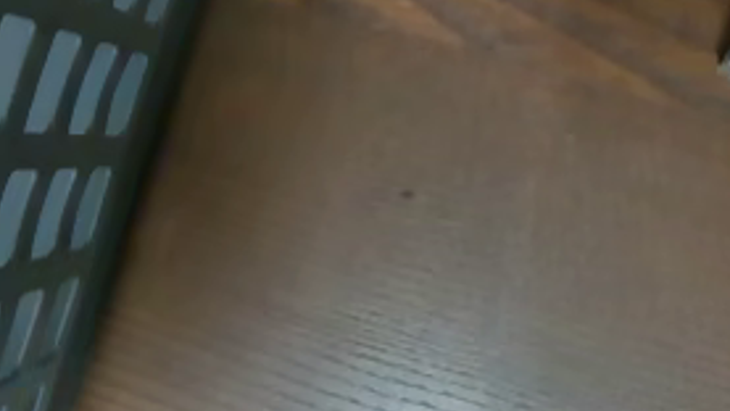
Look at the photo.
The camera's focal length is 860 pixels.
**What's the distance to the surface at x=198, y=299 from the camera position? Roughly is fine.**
about 13 inches

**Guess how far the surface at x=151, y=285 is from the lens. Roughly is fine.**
about 13 inches

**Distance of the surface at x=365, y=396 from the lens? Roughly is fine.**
about 12 inches

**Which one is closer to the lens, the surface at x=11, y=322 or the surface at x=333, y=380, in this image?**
the surface at x=11, y=322

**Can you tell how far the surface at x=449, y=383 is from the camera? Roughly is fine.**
about 12 inches

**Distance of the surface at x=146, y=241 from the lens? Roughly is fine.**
about 13 inches

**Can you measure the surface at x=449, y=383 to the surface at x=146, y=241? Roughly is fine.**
about 5 inches

